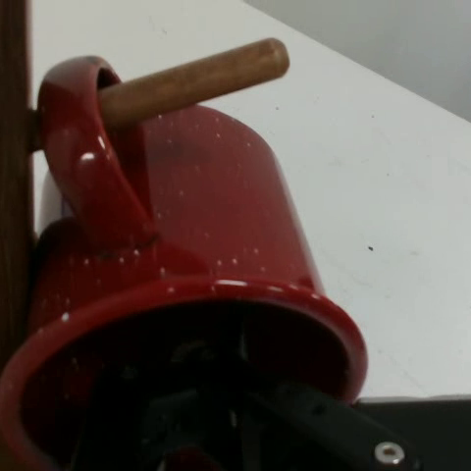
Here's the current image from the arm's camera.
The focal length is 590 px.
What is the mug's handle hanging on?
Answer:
The mug's handle is hanging on a wooden peg.
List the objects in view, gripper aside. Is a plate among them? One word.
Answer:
No
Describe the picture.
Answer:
A shiny red mug with light speckles hangs by its handle from a wooden peg above a white surface, with a black gripper at its open end.
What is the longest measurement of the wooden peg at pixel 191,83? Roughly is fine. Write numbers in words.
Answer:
Four centimetres.
